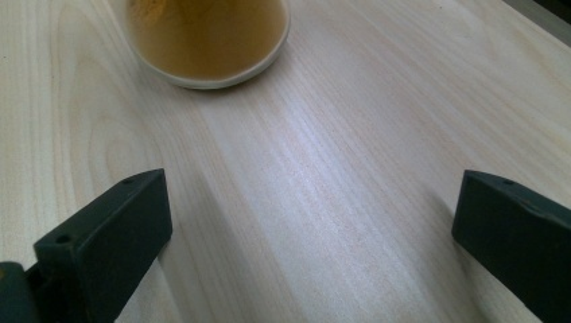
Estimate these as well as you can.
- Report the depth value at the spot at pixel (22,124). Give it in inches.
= 3
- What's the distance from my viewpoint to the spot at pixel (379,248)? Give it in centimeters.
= 7
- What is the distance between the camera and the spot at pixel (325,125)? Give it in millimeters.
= 82
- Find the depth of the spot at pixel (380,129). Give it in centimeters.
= 8
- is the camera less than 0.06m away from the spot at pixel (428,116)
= no
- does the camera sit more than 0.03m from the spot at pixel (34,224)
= yes
